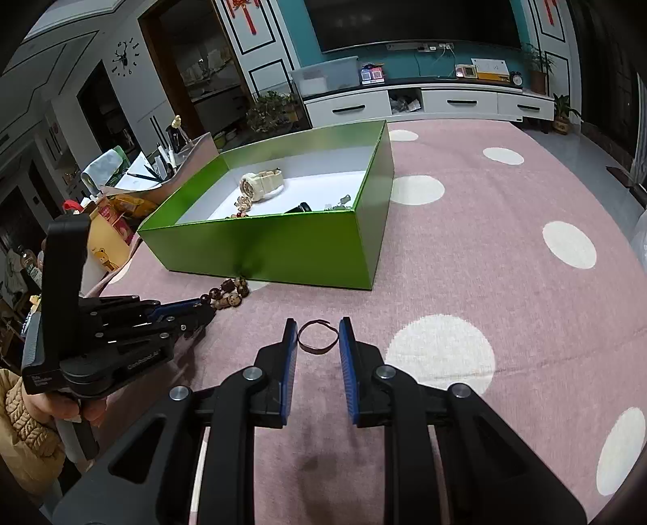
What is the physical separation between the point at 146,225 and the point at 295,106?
1867mm

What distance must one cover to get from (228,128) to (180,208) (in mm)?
3455

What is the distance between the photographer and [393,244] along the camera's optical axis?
0.218 m

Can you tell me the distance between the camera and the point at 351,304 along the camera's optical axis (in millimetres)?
186

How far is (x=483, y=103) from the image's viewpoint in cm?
121.9

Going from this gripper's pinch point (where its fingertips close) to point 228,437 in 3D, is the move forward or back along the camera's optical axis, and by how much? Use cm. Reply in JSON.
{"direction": "back", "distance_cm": 7.9}

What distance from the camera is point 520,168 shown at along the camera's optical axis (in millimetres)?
249

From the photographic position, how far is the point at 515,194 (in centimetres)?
21.8

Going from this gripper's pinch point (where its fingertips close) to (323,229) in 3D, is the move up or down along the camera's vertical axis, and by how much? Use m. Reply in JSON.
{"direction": "up", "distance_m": 0.057}

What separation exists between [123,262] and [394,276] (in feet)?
1.548

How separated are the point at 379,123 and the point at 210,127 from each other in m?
3.228

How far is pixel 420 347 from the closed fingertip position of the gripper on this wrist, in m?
0.069

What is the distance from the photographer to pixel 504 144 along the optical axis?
307mm

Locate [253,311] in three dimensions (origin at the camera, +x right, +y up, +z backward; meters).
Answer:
(-0.058, -0.042, -0.209)

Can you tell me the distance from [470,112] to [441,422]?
1982 mm

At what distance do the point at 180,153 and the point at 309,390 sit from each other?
0.593 m

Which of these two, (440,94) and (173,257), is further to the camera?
(440,94)

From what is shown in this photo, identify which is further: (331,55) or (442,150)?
(331,55)

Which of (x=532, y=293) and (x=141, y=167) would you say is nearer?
(x=532, y=293)

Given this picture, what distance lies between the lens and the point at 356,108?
1.508 meters

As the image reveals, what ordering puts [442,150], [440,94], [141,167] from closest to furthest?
[442,150], [141,167], [440,94]

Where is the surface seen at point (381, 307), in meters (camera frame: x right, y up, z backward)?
(0.044, -0.033, -0.177)

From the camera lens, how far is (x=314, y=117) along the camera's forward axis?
1.612 m

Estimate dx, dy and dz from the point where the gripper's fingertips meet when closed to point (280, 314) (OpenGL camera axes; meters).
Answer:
(-0.033, -0.006, -0.068)

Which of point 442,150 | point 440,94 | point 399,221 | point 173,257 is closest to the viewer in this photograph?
point 399,221

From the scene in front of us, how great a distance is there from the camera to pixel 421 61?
1347mm

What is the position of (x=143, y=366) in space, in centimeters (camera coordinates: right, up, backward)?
(-11.1, -6.6, -11.7)
